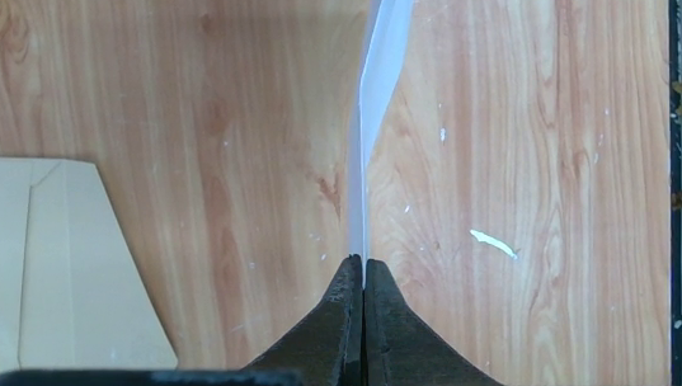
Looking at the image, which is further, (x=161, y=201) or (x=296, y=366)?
(x=161, y=201)

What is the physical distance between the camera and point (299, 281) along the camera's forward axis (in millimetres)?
313

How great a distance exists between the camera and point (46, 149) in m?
0.300

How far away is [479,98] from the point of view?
0.307 m

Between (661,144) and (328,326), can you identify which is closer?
(328,326)

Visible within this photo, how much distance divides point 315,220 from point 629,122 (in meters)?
0.192

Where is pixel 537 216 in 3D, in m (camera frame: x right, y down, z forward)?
(0.116, 0.014, 0.316)

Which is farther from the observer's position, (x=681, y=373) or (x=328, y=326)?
(x=681, y=373)

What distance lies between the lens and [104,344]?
30.9 centimetres

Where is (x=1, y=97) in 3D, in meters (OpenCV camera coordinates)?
(-0.177, -0.050, 0.296)

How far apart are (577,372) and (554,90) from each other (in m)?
0.172

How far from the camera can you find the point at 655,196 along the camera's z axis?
1.045 ft

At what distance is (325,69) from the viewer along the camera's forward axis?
0.991 feet

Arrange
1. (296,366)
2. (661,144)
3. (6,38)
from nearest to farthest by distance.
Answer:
(296,366) → (6,38) → (661,144)

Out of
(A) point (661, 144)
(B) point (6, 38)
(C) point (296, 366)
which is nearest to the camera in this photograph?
(C) point (296, 366)

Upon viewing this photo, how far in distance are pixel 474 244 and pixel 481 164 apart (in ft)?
0.153

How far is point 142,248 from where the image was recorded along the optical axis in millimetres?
307

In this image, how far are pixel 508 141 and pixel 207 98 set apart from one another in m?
0.169

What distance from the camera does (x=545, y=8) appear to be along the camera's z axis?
0.996 feet

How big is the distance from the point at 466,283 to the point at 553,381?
8.5 centimetres

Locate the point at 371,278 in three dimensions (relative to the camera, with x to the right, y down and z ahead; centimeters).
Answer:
(0.7, 1.9, 12.3)

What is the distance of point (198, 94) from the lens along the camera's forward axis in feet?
0.985

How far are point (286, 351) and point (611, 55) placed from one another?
0.296 metres
